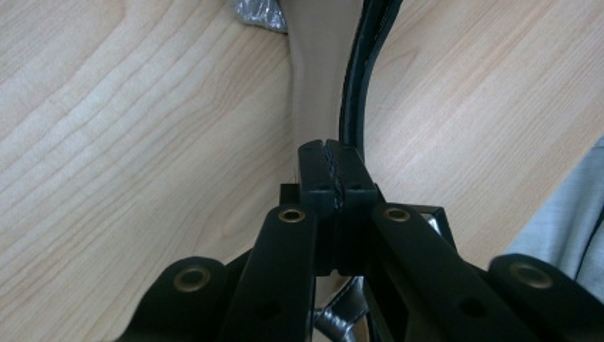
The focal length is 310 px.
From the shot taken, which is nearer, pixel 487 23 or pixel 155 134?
pixel 155 134

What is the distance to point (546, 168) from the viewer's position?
0.636 ft

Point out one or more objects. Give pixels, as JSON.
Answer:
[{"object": "sandal", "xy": [318, 86]}]

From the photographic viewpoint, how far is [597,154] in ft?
0.717

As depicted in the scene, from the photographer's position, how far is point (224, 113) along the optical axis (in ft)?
0.542

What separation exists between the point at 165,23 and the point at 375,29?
119 mm

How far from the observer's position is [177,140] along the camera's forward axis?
162 millimetres

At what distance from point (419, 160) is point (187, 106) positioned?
13.4 cm

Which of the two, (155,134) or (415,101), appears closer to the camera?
(155,134)

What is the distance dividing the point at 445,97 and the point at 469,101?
1.6 centimetres

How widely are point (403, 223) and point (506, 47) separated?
178 mm

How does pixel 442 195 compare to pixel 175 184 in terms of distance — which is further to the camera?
pixel 442 195

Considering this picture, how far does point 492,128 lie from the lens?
18.8 cm

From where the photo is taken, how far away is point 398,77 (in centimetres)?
17.9

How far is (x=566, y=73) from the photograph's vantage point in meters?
0.196

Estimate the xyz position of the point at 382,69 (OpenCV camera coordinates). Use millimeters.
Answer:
(46, -59, 178)

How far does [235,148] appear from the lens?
0.166 m

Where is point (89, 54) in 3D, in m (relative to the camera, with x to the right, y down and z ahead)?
(-0.108, -0.059, 0.156)
